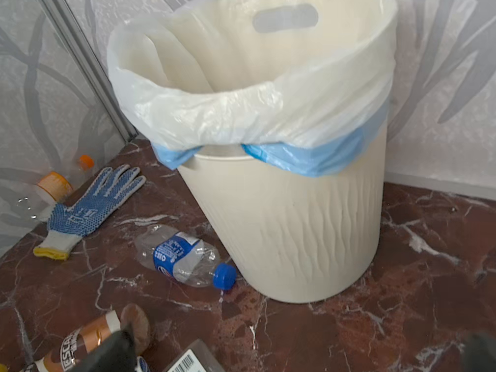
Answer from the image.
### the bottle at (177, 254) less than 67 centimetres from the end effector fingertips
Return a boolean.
true

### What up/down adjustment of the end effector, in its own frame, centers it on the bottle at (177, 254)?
down: 23.4 centimetres

